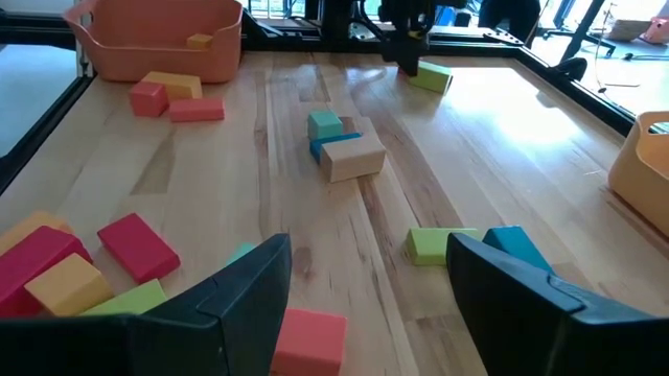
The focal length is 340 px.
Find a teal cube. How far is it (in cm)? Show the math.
Pixel: (326, 125)
Edge pixels: (308, 125), (342, 125)
Apparent size = 342 - 308 = 34 px
Physical size ≈ 3.7 cm
Depth = focal length × physical size / apparent size = 340 × 3.7 / 34 = 37.0 cm
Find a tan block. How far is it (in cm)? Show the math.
Pixel: (351, 157)
Edge pixels: (321, 164), (385, 151)
Apparent size = √((385 - 321)² + (164 - 151)²) = 65 px
Physical size ≈ 6.6 cm
Depth = focal length × physical size / apparent size = 340 × 6.6 / 65 = 34.5 cm
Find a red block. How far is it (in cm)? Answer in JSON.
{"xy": [142, 252], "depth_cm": 24.5}
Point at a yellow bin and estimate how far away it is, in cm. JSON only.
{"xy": [640, 170], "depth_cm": 33.8}
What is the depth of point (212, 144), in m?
0.37
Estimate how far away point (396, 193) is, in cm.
34.2
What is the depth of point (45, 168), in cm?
31.8
